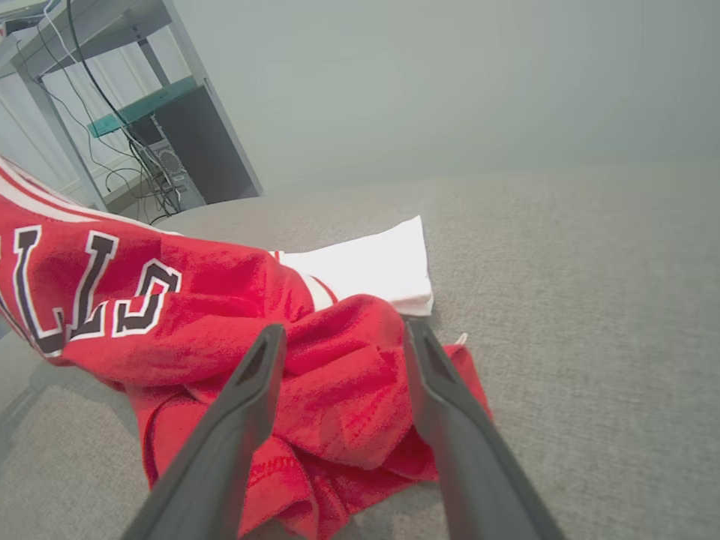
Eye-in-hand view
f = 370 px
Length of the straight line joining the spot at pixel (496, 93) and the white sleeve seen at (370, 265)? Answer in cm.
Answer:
43.9
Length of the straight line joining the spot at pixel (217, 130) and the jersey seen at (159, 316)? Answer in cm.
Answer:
171.8
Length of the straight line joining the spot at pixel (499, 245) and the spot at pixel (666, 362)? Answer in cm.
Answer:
11.4
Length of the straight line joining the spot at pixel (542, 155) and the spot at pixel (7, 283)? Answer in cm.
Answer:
63.8
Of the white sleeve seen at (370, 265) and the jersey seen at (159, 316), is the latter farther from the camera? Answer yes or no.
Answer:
No
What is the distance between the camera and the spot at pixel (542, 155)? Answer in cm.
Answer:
58.8
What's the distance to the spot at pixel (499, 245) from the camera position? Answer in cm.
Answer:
24.5
